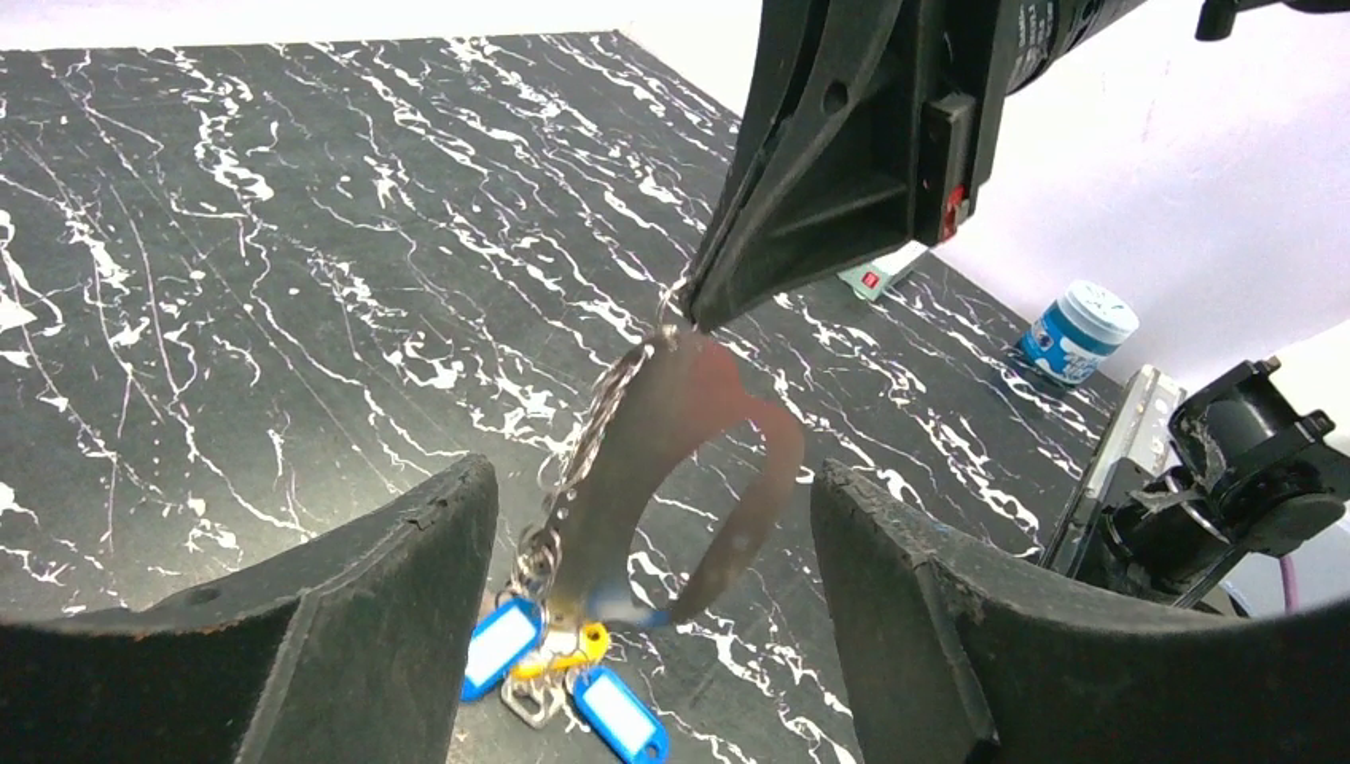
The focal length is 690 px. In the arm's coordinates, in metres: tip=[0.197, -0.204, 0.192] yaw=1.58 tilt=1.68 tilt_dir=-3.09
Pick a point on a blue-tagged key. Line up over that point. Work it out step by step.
Blue-tagged key: pixel (508, 632)
Where the gripper would land: (502, 750)
Gap right in the image ≈ -0.007 m
Gap up in the image ≈ 0.039 m
Image right, in the arm's axes = (cos(yaw), sin(yaw)) = (cos(1.58), sin(1.58)) = (-0.009, 1.000)
Image up, in the arm's axes = (-sin(yaw), cos(yaw)) = (-1.000, -0.009)
Move = gap right × image right + gap up × image up = -0.007 × (-0.009, 1.000) + 0.039 × (-1.000, -0.009) = (-0.039, -0.007) m
Goal = tip + move = (0.197, -0.204) + (-0.039, -0.007) = (0.158, -0.211) m
Distance to move = √((-0.039)² + (-0.007)²) = 0.040 m
Lined up before moving (within 0.02 m)? 0.040 ≥ 0.02, so no
